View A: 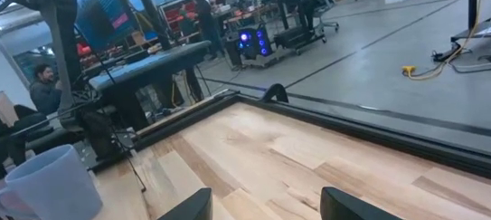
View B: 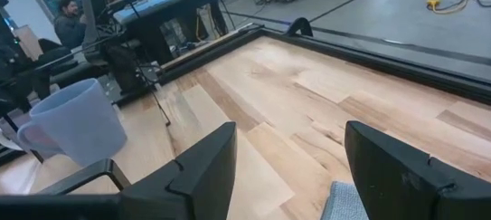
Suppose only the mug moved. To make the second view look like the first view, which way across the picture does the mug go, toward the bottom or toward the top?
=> toward the bottom
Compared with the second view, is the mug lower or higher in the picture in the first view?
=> lower
